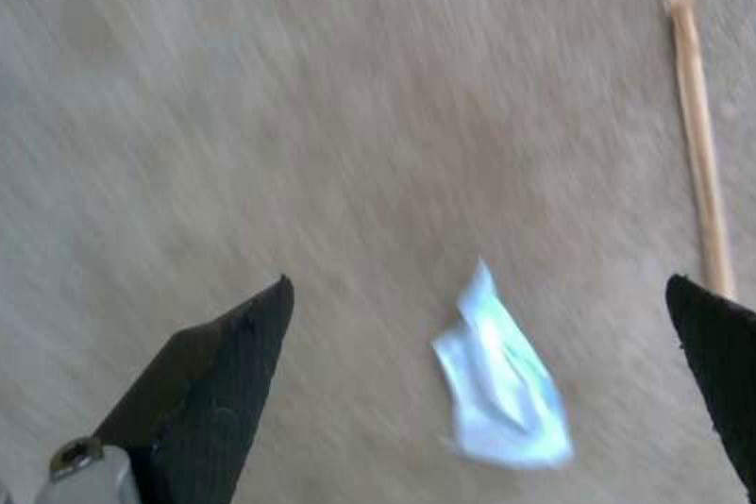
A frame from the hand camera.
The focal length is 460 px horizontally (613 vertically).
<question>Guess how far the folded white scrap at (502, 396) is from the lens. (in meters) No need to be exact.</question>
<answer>About 0.32 m.</answer>
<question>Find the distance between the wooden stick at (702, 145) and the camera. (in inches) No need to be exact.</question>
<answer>About 13 in.</answer>
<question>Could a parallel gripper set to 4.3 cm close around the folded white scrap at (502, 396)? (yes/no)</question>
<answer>No.</answer>
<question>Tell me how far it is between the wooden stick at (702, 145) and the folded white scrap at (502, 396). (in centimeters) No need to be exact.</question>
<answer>About 20 cm.</answer>
